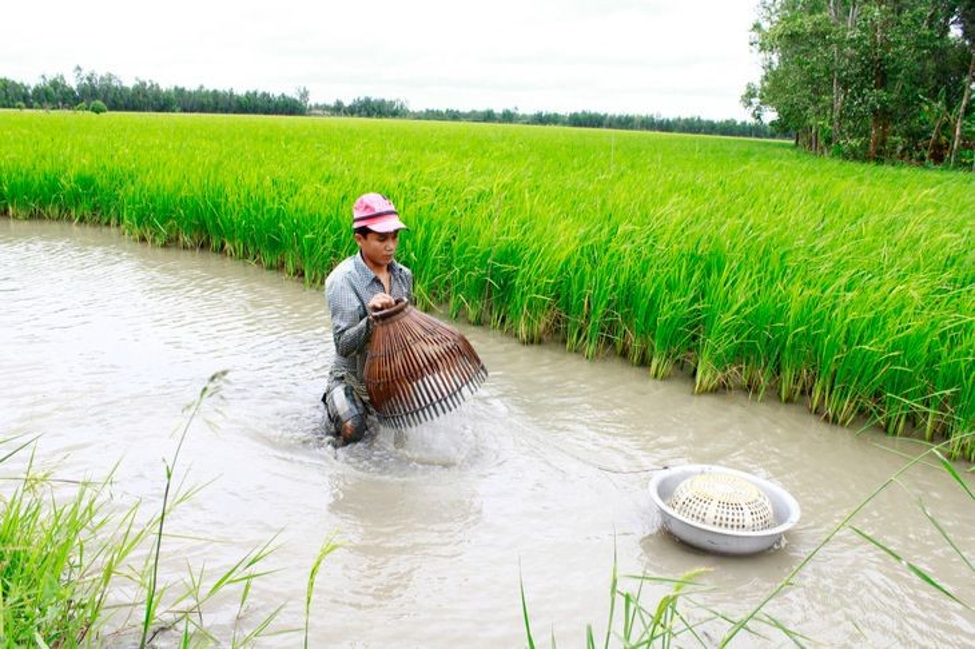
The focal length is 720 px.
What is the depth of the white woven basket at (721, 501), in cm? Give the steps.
Edge pixels: (668, 500), (774, 519)
Real span ≈ 34.6 cm
Span in pixels = √((774 − 668)² + (519 − 500)²) = 108 px
Distance from the camera = focal length × real span ÷ span in pixels = 720 × 34.6 ÷ 108 = 230.7 cm
